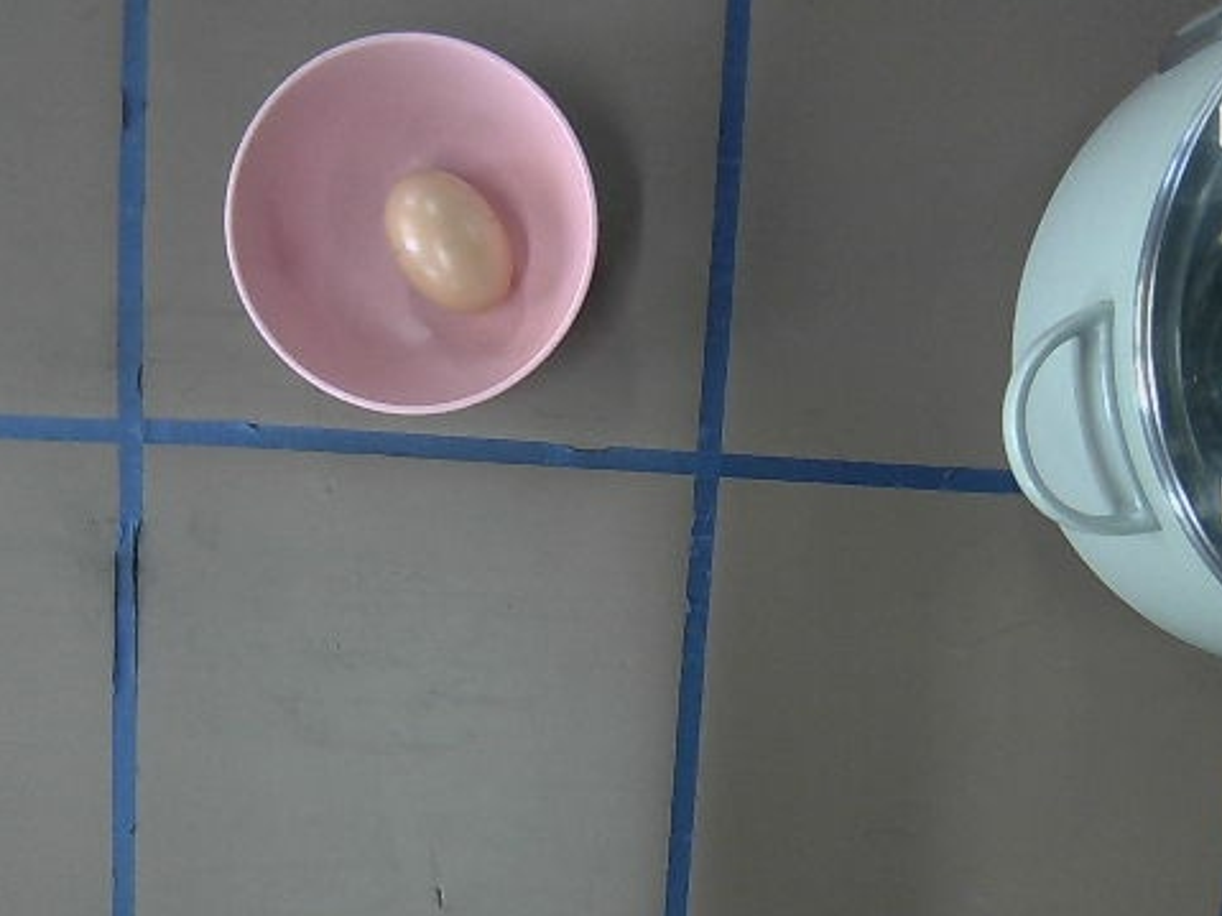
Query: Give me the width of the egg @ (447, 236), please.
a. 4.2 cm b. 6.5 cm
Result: a
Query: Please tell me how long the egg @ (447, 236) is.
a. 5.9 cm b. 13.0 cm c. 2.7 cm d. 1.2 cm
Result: a
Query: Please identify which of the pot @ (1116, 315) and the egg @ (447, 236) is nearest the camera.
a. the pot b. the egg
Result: a
